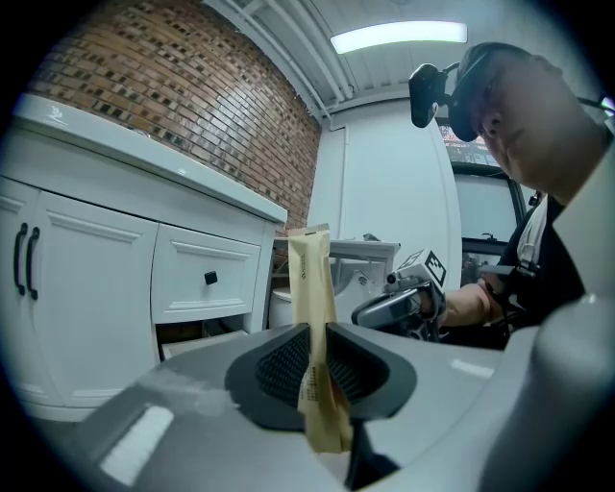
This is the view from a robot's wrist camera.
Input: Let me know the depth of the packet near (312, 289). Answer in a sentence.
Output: The estimated depth of the packet near (312, 289) from the camera is 0.121 meters.
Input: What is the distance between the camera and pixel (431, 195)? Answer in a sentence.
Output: The estimated depth of pixel (431, 195) from the camera is 0.942 meters.
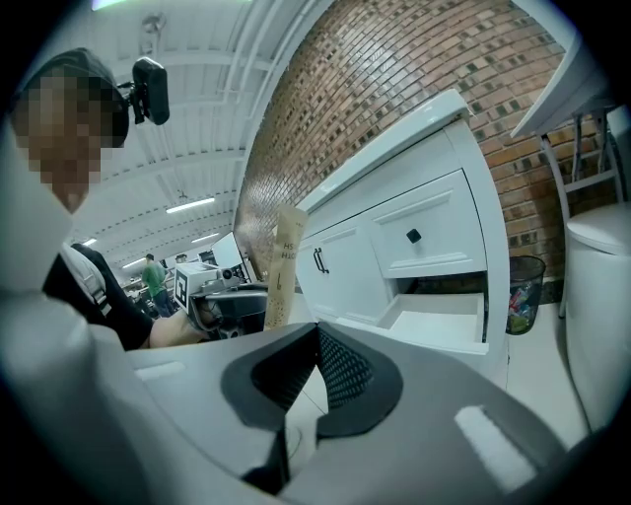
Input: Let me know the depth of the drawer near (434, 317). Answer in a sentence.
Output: The estimated depth of the drawer near (434, 317) from the camera is 0.343 meters.
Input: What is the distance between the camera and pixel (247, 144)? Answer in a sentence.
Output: The estimated depth of pixel (247, 144) from the camera is 2.156 meters.
